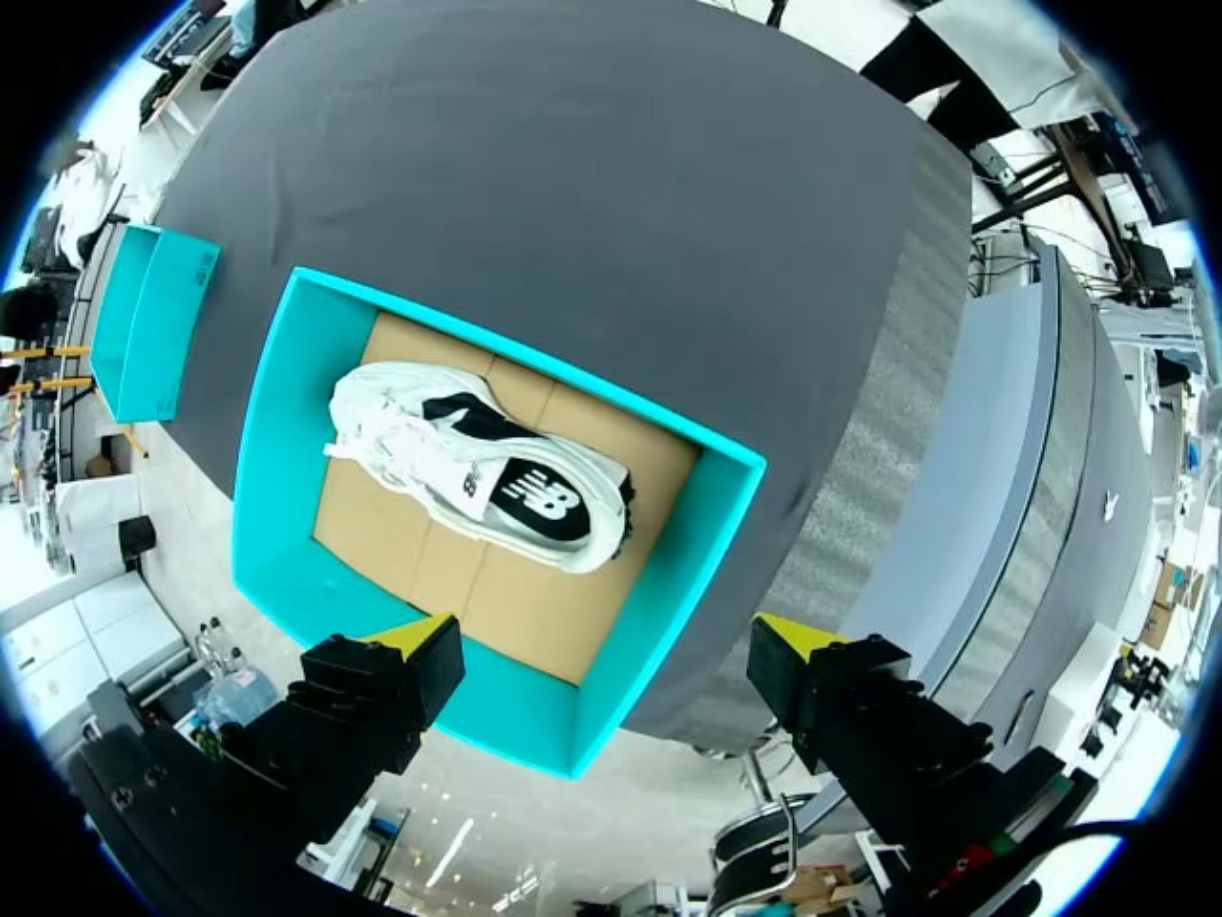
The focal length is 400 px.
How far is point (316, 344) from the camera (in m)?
0.279
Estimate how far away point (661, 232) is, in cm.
33.8
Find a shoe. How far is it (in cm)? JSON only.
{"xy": [426, 428], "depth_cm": 26.7}
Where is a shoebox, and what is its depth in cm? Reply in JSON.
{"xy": [337, 554], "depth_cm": 38.3}
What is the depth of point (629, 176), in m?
0.330
